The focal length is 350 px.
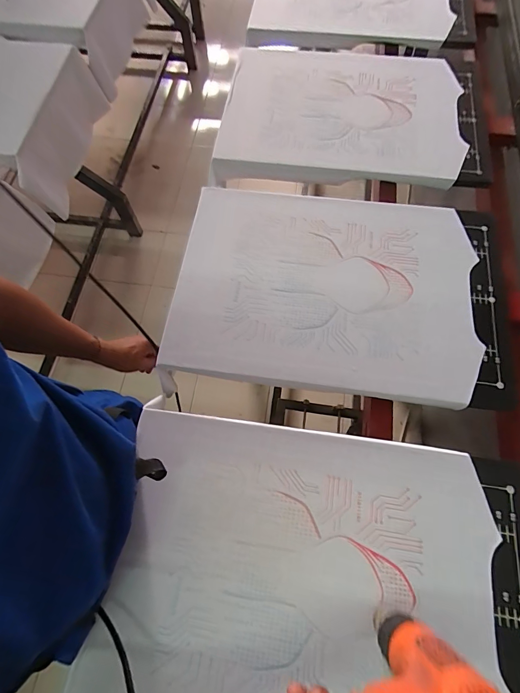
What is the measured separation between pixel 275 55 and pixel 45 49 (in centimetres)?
68.1

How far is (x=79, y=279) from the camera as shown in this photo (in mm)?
1747

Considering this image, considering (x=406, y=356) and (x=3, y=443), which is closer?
(x=3, y=443)

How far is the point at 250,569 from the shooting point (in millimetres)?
490

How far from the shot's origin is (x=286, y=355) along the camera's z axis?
0.601m

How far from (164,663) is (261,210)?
763mm

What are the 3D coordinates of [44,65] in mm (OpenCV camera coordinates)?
(-629, -821, 1035)

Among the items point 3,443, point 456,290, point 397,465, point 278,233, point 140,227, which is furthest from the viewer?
point 140,227

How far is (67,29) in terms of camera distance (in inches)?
41.11

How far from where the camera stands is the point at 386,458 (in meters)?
0.538

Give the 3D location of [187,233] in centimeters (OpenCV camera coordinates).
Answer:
(-39.0, -60.7, 189.7)

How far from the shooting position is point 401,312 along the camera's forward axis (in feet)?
2.067

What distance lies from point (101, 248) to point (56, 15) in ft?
3.157

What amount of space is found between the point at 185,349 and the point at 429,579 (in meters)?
0.492

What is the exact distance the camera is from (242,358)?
60.3cm

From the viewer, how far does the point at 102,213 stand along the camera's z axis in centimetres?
190.3

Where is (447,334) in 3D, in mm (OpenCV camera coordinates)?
(318, -21, 602)

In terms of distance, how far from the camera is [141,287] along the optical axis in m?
1.790

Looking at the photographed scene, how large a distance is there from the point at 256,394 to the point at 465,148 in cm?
102.3

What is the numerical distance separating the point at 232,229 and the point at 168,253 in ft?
4.103

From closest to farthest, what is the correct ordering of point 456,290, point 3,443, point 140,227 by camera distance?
point 3,443
point 456,290
point 140,227

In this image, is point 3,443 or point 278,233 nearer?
point 3,443

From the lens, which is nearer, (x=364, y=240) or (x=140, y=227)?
(x=364, y=240)
